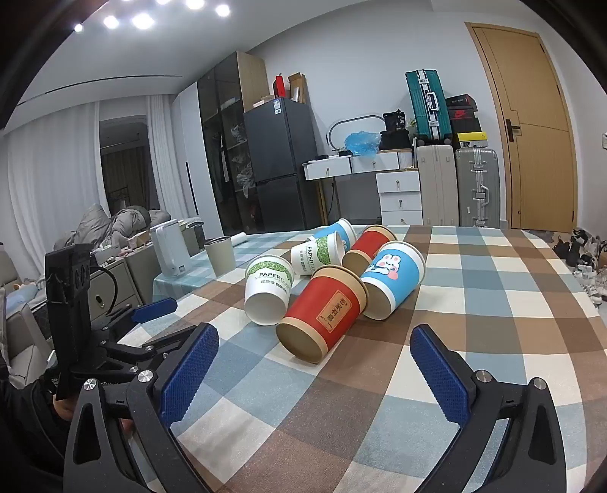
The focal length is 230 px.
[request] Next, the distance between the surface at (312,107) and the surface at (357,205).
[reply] About 5.6 feet.
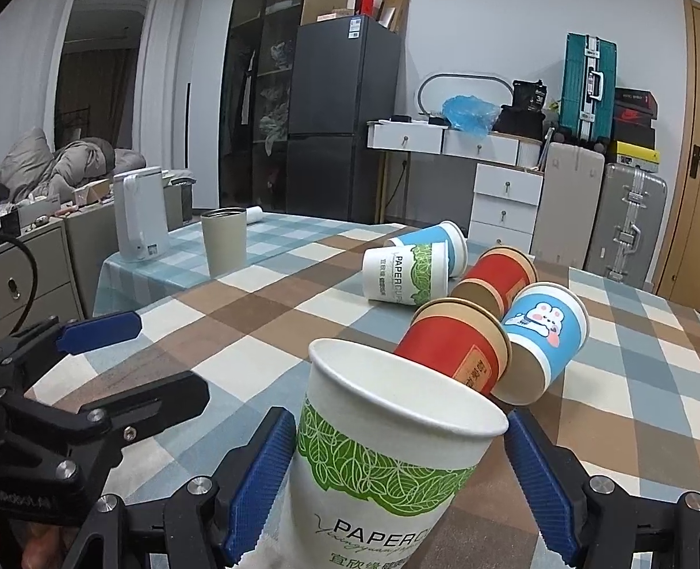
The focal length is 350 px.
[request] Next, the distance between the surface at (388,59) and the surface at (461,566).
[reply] About 9.7 feet.
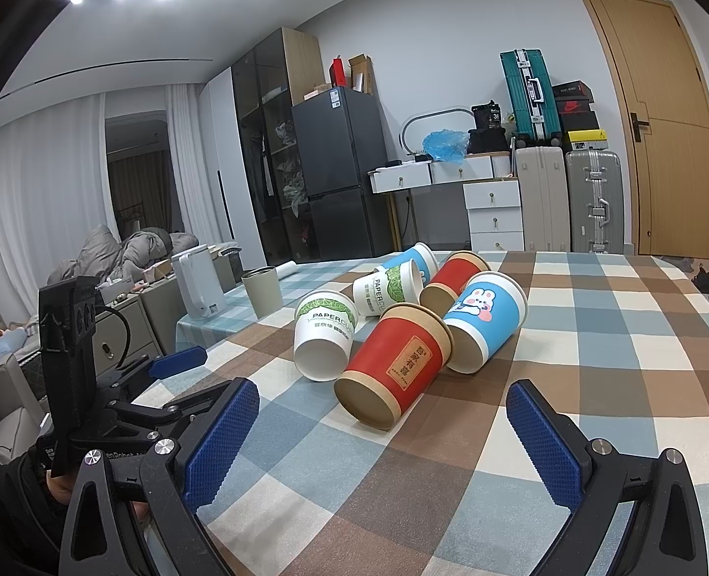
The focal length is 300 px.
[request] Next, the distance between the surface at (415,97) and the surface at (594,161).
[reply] About 6.8 feet.
